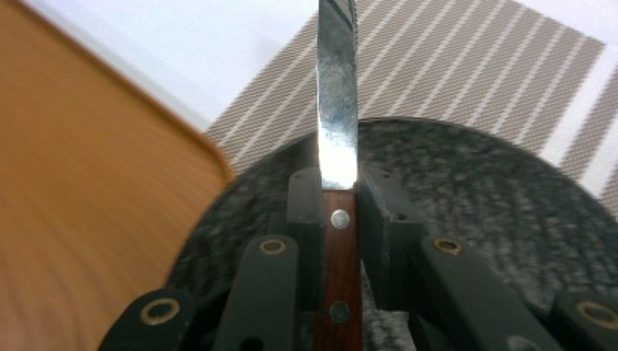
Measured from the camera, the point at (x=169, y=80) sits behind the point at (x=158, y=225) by 1.2 inches.
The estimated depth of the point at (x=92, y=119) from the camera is 7.2 inches.
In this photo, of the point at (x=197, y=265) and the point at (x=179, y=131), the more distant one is the point at (x=179, y=131).
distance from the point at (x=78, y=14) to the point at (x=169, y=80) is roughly 3.3 inches
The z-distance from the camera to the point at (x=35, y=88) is 7.5 inches.
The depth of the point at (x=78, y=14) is 8.3 inches.
